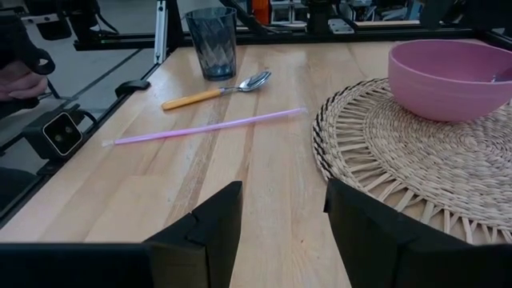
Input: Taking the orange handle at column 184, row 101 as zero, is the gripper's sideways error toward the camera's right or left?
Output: Right.
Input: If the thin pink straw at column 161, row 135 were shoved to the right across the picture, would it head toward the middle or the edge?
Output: The middle.
